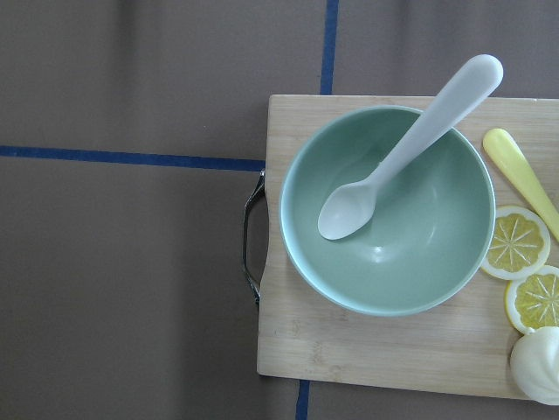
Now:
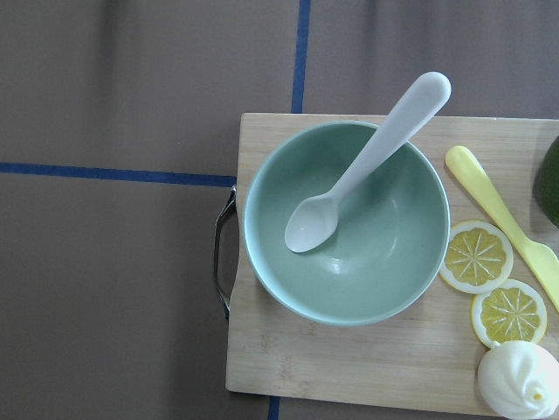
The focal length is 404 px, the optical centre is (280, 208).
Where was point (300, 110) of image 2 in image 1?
[330, 91]
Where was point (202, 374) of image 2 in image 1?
[232, 359]
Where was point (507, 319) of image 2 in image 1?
[541, 305]
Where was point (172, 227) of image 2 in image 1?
[199, 212]
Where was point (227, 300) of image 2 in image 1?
[257, 286]
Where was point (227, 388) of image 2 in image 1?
[258, 372]
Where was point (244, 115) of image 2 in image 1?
[272, 96]
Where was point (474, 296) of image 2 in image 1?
[509, 282]
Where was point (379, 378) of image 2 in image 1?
[411, 363]
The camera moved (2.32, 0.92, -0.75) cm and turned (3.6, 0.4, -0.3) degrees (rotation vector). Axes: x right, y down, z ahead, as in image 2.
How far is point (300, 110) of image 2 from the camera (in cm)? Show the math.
In image 1: (330, 91)
Lens distortion: small
Without the rotation = (330, 91) rotated by (-3.6, -0.4, 0.3) degrees = (327, 118)
Shift in x = 327 − 300 = 27 px
Pixels from centre = 327 − 280 = 47 px
Depth = (focal length × move right − pixels from centre × move ahead) ÷ shift = (404 × 2.32 − 47 × (-0.75)) ÷ 27 = (937.28 − (-35.25)) ÷ 27 = 972.53 ÷ 27 = 36.0 cm
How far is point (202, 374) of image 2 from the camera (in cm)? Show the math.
In image 1: (232, 359)
Lens distortion: small
Without the rotation = (232, 359) rotated by (-3.6, -0.4, 0.3) degrees = (227, 389)
Shift in x = 227 − 202 = 25 px
Pixels from centre = 227 − 280 = -53 px
Depth = (focal length × move right − pixels from centre × move ahead) ÷ shift = (404 × 2.32 − (-53) × (-0.75)) ÷ 25 = (937.28 − 39.75) ÷ 25 = 897.53 ÷ 25 = 35.9 cm
